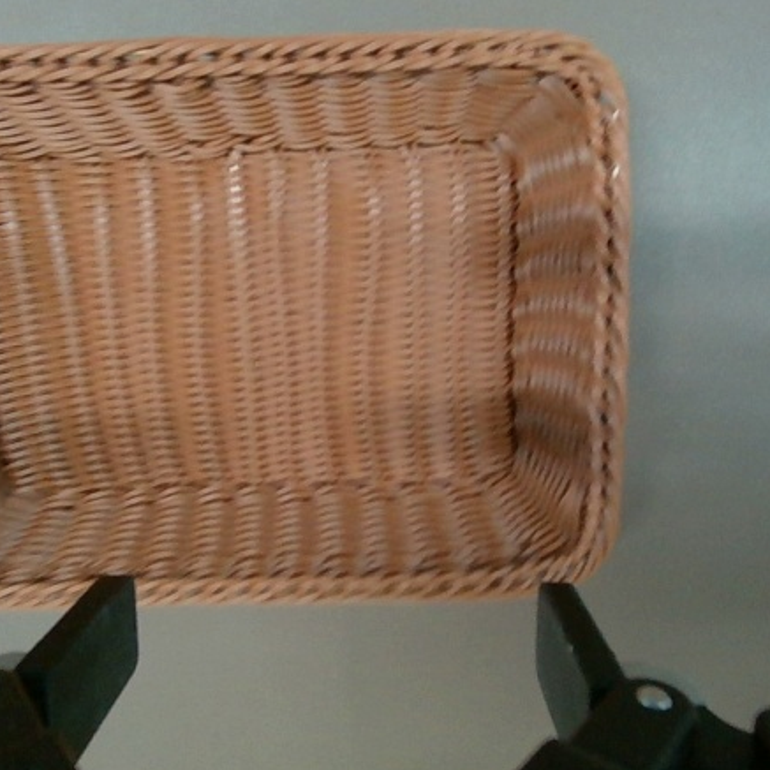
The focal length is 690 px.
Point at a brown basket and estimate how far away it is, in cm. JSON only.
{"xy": [217, 321], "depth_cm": 35.0}
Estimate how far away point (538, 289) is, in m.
0.333
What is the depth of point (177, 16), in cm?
32.5
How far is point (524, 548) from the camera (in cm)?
33.0
